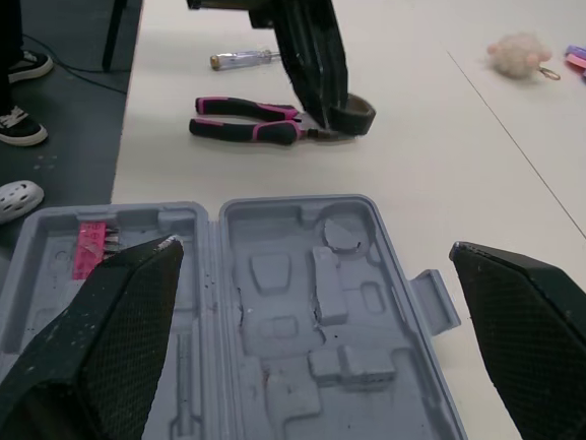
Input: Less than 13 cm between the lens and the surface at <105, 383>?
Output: Yes
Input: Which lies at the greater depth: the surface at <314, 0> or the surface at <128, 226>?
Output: surface at <128, 226>
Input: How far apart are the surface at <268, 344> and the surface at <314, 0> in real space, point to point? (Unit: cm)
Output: 20.0
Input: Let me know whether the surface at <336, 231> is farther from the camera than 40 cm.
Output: No
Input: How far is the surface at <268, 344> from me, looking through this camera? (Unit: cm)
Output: 23.5
